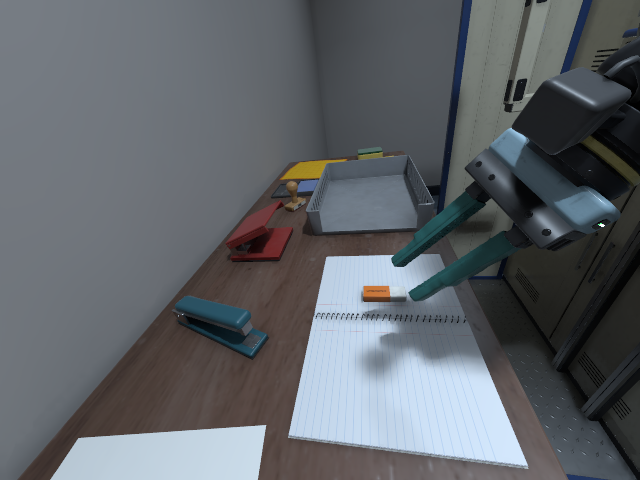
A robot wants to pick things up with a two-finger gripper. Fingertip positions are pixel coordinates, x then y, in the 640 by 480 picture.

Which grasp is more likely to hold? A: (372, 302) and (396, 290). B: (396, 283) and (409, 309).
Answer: B

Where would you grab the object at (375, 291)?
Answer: [[358, 301], [410, 289]]

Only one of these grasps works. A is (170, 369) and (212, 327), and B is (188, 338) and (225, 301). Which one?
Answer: B

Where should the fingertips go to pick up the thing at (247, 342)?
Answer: [[200, 342], [233, 303]]

